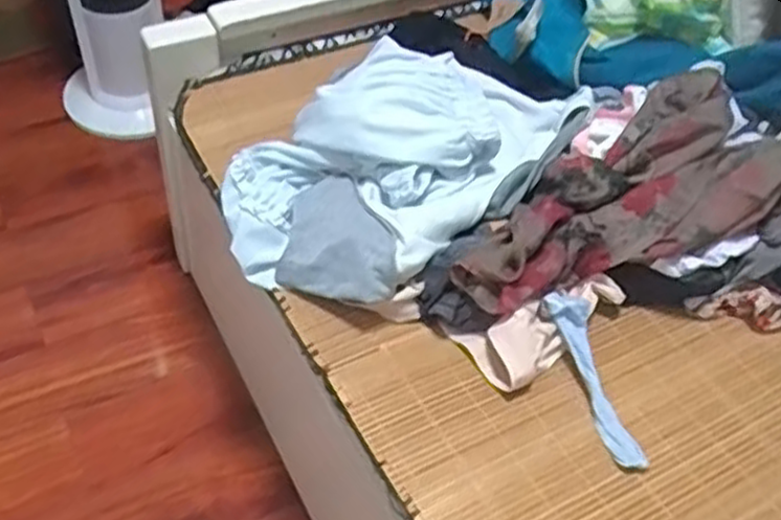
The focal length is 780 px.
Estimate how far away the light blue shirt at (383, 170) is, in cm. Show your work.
Edges: (232, 251), (592, 96)
Physical span ≈ 45.2 cm
Span in pixels = √((592 - 232)² + (251 - 96)²) = 392 px
Distance from the camera = focal length · physical span / span in pixels = 780 · 45.2 / 392 = 89.9 cm
